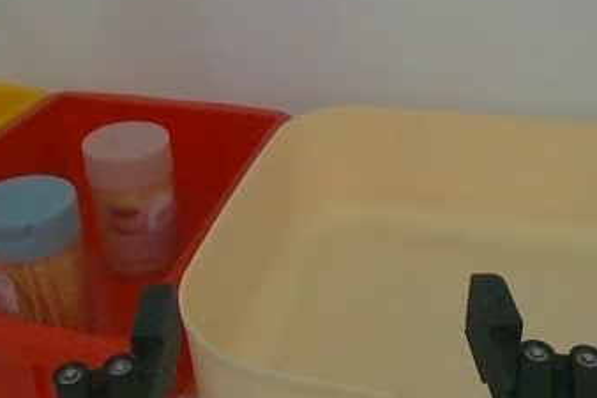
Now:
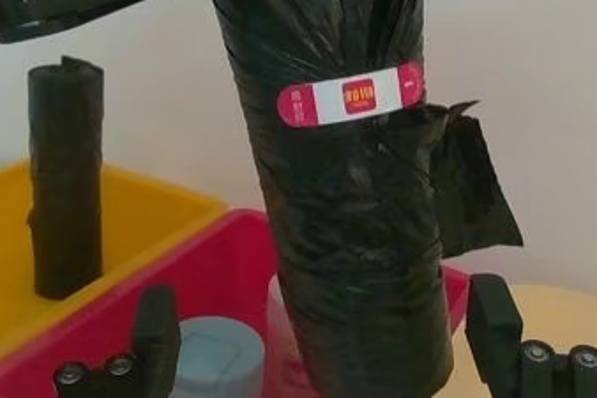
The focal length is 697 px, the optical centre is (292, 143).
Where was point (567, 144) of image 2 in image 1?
out of view
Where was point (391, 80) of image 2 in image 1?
moved
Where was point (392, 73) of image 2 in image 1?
moved
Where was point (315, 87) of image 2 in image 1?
moved
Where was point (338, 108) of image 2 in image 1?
moved
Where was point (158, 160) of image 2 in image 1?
out of view
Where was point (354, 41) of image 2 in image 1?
moved
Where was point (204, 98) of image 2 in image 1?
out of view
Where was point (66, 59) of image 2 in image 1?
out of view
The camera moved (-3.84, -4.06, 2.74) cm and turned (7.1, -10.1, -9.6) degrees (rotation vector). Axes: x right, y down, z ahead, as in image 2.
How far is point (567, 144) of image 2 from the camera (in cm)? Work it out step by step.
In image 1: out of view, so can't triangulate
Depth ≈ 44.4 cm
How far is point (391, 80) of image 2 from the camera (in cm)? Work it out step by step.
In image 1: it moved, so can't triangulate
Depth ≈ 15.0 cm
